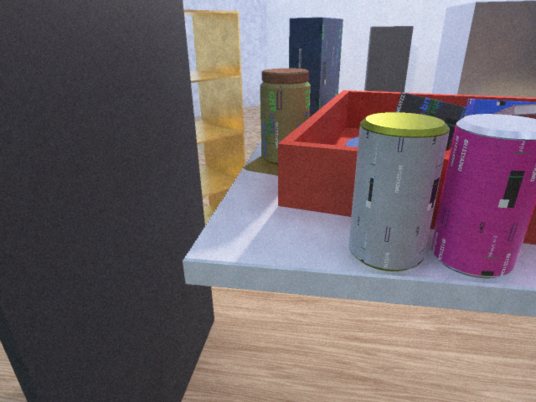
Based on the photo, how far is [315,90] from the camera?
67.0 centimetres

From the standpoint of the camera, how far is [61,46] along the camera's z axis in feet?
1.467

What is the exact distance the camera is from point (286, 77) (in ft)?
1.624

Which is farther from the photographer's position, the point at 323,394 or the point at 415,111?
the point at 323,394

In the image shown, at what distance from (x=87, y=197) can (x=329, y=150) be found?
35.0 cm

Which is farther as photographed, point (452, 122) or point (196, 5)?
point (196, 5)

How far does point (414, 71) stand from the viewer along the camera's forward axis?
10.507 feet

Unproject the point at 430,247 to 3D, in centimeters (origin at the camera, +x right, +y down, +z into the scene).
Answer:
(15.2, 4.4, 34.1)

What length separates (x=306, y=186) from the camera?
1.318 ft

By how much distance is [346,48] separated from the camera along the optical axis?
362.2 centimetres

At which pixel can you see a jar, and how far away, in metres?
(282, 107), 0.510 metres

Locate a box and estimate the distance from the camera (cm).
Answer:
(316, 55), 64.5 cm

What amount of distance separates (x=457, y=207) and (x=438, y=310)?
108.0cm

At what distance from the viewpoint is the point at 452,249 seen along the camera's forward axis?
29.9 cm

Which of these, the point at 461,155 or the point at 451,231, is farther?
the point at 451,231

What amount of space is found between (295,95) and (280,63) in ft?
13.402

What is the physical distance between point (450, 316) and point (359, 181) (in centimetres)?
110.5

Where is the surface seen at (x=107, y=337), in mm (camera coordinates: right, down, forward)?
(-257, 219, 582)

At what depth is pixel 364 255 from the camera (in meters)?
0.310
